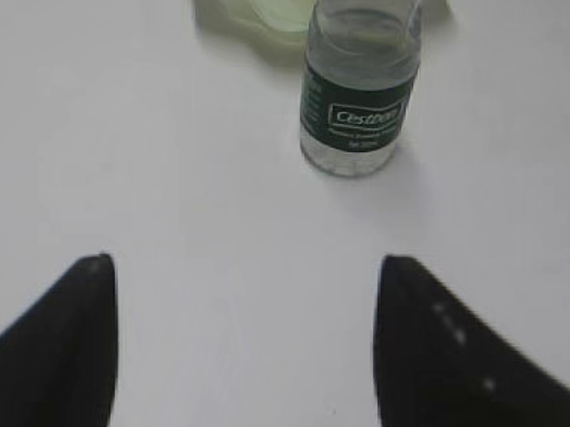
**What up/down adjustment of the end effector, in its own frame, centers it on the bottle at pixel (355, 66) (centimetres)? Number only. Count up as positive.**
-4.2

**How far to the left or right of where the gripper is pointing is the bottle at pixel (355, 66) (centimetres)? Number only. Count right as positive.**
6.2

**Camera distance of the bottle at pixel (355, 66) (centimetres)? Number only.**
38.2

